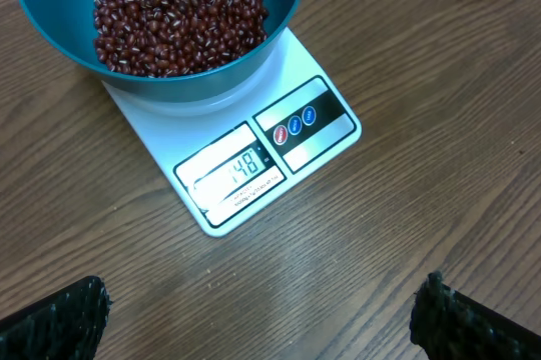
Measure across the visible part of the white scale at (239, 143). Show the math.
True size ≈ 14.9 cm
Edges: (158, 164), (312, 59)
Apparent size = sqrt((312 - 158)^2 + (164 - 59)^2) = 186 px
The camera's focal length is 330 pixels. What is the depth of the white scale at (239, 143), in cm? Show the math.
Depth = focal length * true size / apparent size = 330 * 14.9 / 186 = 26.4 cm
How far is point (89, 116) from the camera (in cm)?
26.6
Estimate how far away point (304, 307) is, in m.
0.24
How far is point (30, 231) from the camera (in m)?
0.24
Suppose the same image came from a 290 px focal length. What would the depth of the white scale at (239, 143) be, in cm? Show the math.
Depth = focal length * true size / apparent size = 290 * 14.9 / 186 = 23.2 cm
